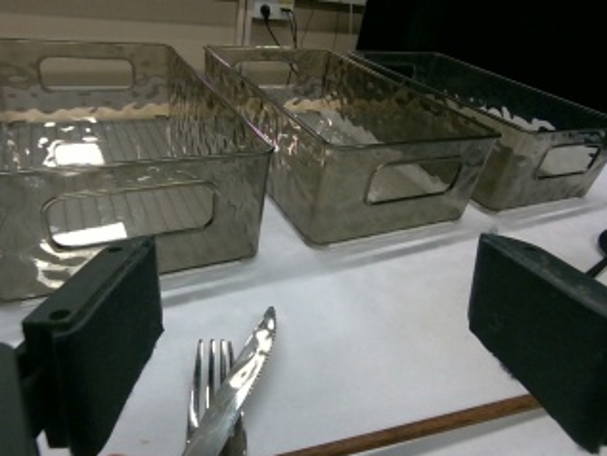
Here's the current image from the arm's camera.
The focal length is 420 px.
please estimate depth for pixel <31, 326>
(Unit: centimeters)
6.0cm.
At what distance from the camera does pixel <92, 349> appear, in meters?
0.065m.
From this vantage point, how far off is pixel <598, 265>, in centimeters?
32.8cm.
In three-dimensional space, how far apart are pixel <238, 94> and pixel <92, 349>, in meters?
0.322m.
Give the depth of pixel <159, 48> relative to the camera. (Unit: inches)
15.8in.
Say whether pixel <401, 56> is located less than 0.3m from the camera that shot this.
No.
